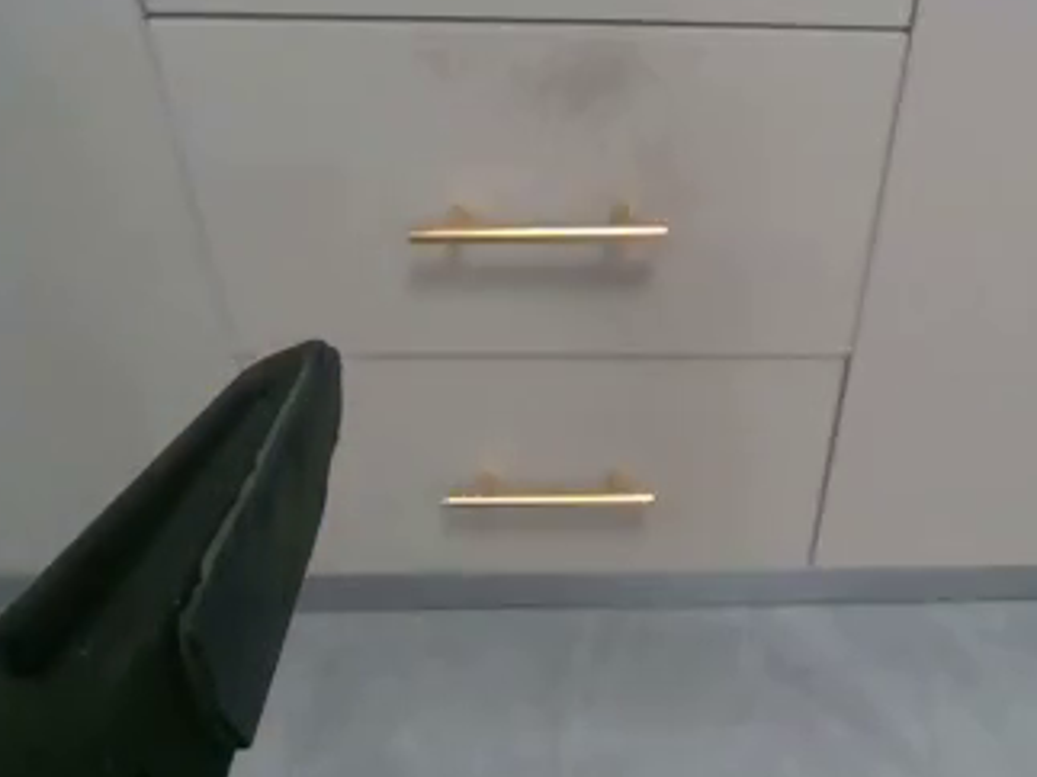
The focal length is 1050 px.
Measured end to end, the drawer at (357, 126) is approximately 415 mm.
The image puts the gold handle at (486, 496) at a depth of 823 mm.
